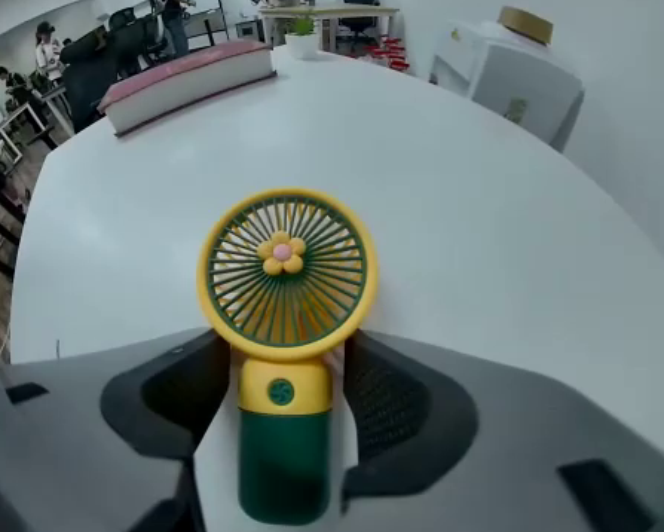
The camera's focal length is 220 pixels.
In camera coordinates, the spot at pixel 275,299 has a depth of 9.2 cm.
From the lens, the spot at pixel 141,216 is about 14.6 cm away.
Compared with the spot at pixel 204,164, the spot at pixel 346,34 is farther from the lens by 260.8 cm.
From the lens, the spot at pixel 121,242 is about 13.4 cm away.
